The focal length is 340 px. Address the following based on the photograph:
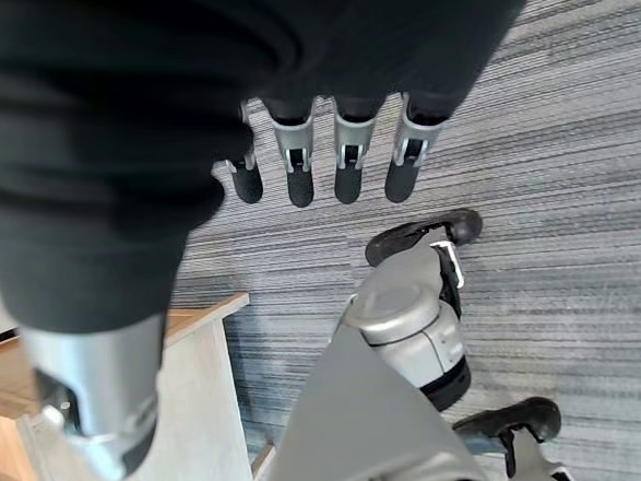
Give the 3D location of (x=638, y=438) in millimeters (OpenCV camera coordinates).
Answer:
(499, 312, 550)

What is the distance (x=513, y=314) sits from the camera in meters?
0.58

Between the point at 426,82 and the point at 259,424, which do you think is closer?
the point at 426,82

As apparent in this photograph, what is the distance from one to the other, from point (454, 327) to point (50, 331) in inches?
9.58

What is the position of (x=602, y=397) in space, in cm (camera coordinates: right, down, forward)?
(44.3, 24.8, 55.9)

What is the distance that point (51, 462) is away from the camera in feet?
1.23

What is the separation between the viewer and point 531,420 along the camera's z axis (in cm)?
57.0

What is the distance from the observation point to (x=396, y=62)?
0.08m

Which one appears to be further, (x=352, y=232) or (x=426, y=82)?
(x=352, y=232)

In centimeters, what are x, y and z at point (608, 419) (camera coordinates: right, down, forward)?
(45.8, 28.5, 56.0)

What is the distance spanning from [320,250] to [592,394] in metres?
0.50

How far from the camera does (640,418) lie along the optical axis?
1.786 ft

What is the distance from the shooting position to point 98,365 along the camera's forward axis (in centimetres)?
6.5

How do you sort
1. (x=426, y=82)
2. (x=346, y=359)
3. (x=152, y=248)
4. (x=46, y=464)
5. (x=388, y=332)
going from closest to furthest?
(x=152, y=248), (x=426, y=82), (x=346, y=359), (x=388, y=332), (x=46, y=464)

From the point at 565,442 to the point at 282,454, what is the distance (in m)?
0.67

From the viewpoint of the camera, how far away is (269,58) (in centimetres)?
6.3

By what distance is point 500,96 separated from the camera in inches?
21.17

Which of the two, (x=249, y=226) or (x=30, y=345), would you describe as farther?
(x=249, y=226)

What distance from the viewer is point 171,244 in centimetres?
6.3

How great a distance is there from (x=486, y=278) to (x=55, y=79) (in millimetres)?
628

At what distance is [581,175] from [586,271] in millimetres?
142

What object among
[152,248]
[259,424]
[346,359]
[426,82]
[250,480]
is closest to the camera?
[152,248]

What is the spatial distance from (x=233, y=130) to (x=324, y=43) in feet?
0.09
